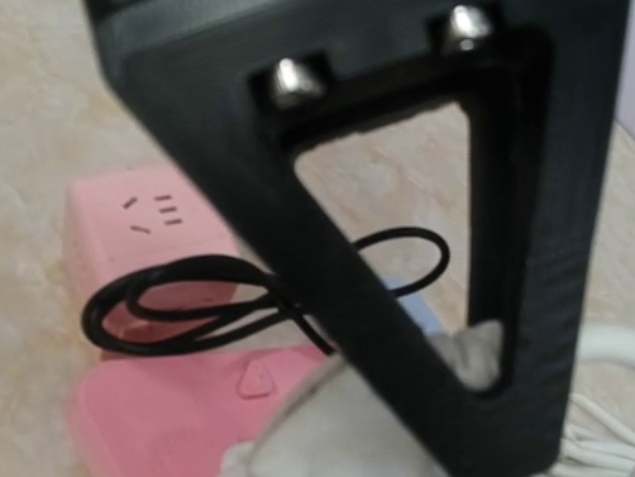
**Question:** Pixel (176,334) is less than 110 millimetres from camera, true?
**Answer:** No.

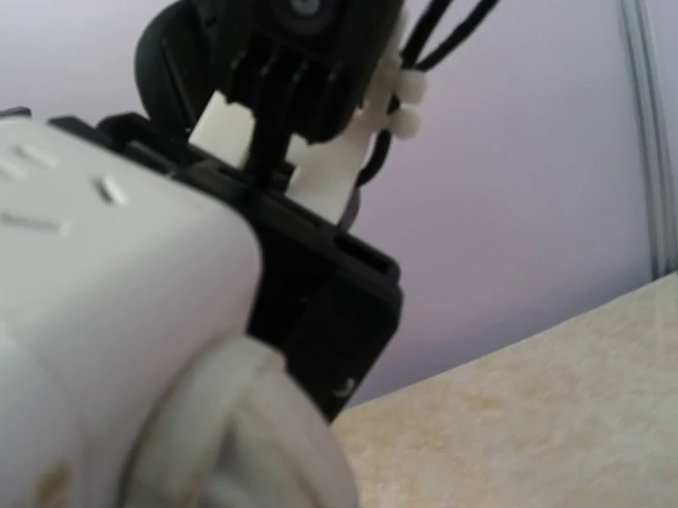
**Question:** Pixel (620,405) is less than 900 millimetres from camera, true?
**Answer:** Yes.

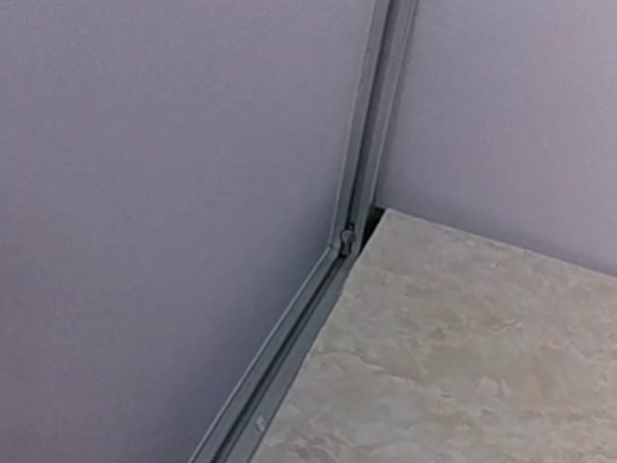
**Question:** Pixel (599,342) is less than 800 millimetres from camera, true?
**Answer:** Yes.

